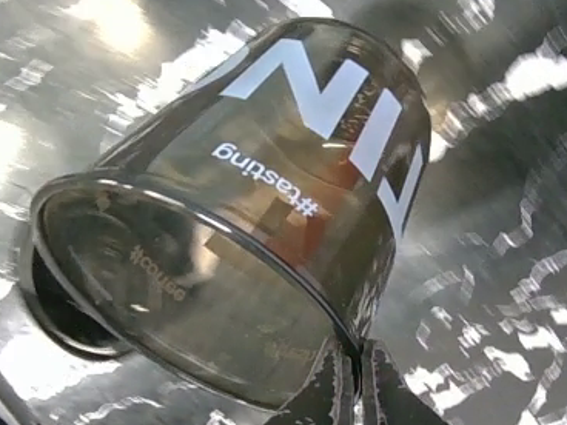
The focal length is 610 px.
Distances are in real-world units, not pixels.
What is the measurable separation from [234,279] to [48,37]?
20.1 centimetres

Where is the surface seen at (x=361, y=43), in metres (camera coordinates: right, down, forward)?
(0.023, -0.050, 0.182)

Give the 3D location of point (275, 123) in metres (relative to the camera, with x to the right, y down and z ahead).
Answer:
(-0.002, -0.020, 0.142)

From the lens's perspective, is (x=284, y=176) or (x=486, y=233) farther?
(x=486, y=233)

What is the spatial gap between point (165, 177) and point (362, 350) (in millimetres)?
54

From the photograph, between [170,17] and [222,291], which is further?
[170,17]

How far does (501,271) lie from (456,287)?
0.023 metres

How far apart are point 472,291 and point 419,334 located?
0.036 metres

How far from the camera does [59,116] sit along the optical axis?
330 millimetres

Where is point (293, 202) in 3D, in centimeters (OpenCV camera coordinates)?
(0.2, -0.2, 12.8)

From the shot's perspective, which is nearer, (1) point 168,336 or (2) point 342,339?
(2) point 342,339

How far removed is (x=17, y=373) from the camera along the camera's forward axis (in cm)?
39.2

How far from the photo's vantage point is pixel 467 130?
10.36 inches

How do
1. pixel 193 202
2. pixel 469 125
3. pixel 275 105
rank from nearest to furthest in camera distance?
1. pixel 193 202
2. pixel 275 105
3. pixel 469 125

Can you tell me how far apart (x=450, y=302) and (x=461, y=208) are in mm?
48

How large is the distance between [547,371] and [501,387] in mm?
25

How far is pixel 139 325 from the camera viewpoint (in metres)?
0.172

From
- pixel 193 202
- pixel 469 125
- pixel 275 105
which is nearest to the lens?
pixel 193 202

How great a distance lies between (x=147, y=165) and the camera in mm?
127

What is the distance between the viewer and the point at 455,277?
282mm

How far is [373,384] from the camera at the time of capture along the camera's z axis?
0.344 ft

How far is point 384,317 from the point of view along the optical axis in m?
0.299

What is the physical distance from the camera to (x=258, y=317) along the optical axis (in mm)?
175
